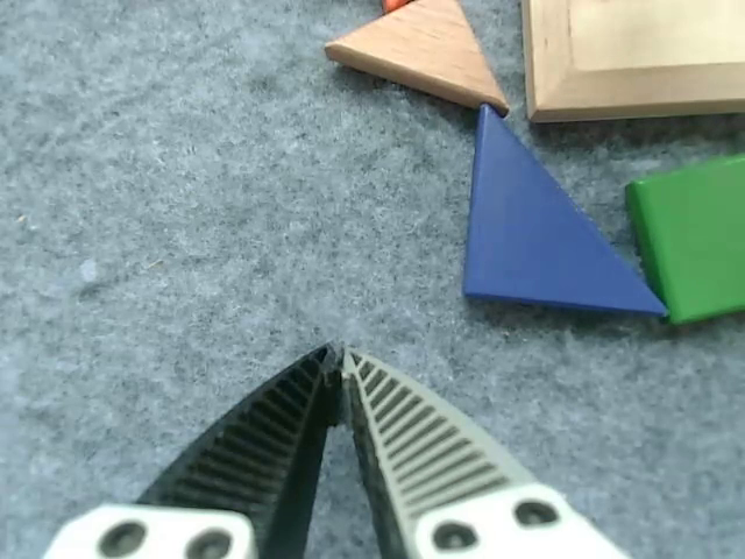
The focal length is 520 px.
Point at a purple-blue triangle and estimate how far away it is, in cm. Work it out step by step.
Position in the image: (537, 250)
Endpoints: (475, 296), (576, 207)
Apparent size = sqrt((576 - 475)^2 + (296 - 207)^2) = 135 px
Real size: about 3.1 cm
Depth = focal length * real size / apparent size = 520 * 3.1 / 135 = 11.9 cm
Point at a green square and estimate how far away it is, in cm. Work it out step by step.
Position in the image: (687, 212)
Endpoints: (683, 169), (716, 315)
Apparent size = sqrt((716 - 683)^2 + (315 - 169)^2) = 150 px
Real size: about 3.4 cm
Depth = focal length * real size / apparent size = 520 * 3.4 / 150 = 11.8 cm
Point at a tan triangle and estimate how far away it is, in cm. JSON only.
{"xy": [423, 46], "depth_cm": 12.7}
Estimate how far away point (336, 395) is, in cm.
12.1
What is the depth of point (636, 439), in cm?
12.7
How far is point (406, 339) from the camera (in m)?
0.132
